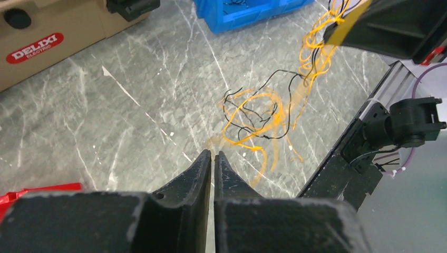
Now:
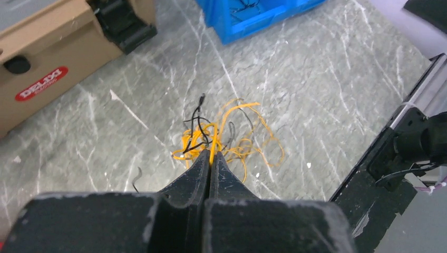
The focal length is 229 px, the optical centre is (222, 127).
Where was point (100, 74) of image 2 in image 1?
[93, 50]
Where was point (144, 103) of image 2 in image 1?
[136, 81]
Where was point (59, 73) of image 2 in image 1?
[55, 39]
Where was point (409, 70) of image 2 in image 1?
[373, 72]
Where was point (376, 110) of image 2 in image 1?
[347, 103]
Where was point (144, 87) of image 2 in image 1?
[136, 66]
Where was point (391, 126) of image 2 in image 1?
[360, 118]
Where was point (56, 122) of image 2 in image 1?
[43, 93]
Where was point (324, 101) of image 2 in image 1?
[303, 92]
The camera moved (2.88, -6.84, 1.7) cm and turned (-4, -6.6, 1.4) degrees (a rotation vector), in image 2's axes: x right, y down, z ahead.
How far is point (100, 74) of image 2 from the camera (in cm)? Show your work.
In image 1: (93, 50)
Lens distortion: small
Corrected for the turn = (93, 50) rotated by (4, 6.6, -1.4) degrees = (121, 39)
Disparity in y = 39 - 74 = -35 px
Pixels from centre = 39 - 127 = -88 px
Depth = (focal length * move down - pixels from centre * move ahead) / disparity = (229 * (-6.84) - (-88) * 1.7) / (-35) = (-1566.36 - (-149.6)) / (-35) = -1416.76 / (-35) = 40.5 cm
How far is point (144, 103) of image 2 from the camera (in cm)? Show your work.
In image 1: (136, 81)
Lens distortion: small
Corrected for the turn = (136, 81) rotated by (4, 6.6, -1.4) degrees = (163, 68)
Disparity in y = 68 - 103 = -35 px
Pixels from centre = 68 - 127 = -59 px
Depth = (focal length * move down - pixels from centre * move ahead) / disparity = (229 * (-6.84) - (-59) * 1.7) / (-35) = (-1566.36 - (-100.3)) / (-35) = -1466.06 / (-35) = 41.9 cm
